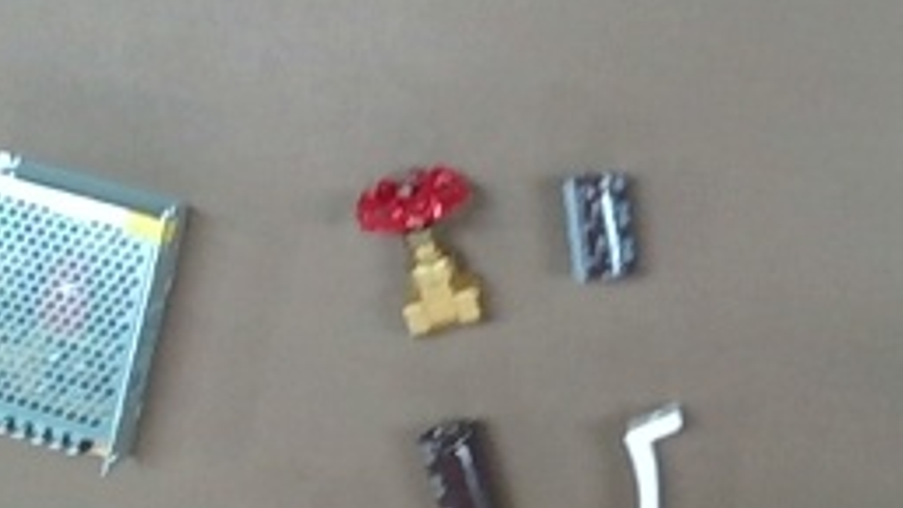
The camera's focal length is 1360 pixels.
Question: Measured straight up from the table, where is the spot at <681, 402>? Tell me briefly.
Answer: Its height is 0 millimeters.

